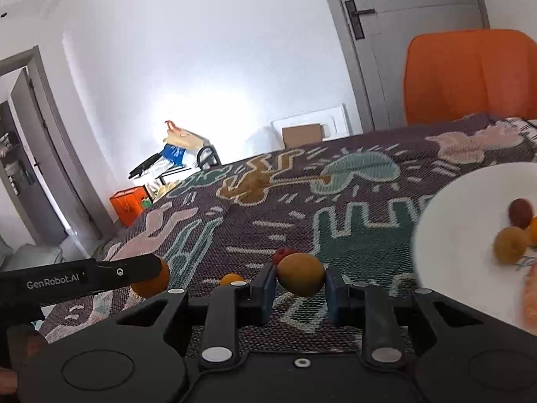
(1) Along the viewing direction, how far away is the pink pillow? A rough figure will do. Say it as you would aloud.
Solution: Not in this picture.
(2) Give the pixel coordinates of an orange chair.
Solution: (484, 77)
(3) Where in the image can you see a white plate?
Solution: (457, 225)
